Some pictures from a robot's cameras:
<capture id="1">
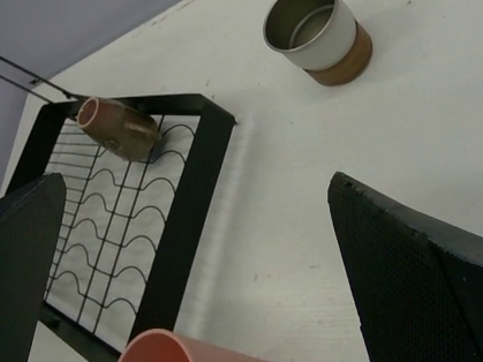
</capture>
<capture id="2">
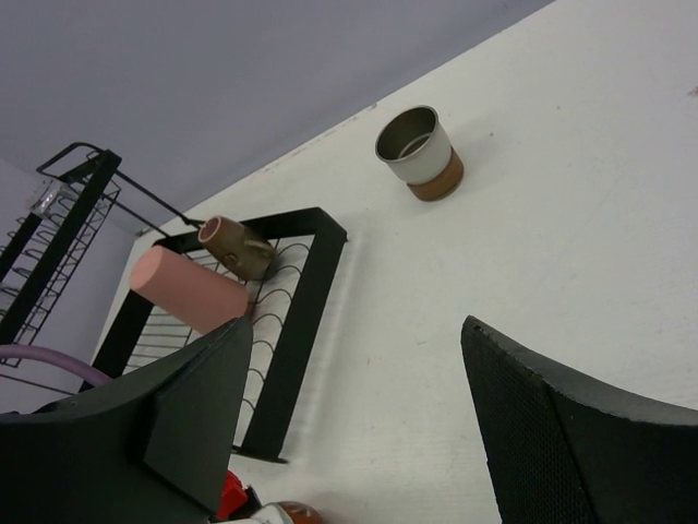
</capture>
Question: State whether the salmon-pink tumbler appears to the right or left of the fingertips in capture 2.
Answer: left

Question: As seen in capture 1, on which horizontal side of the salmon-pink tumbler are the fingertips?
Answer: right

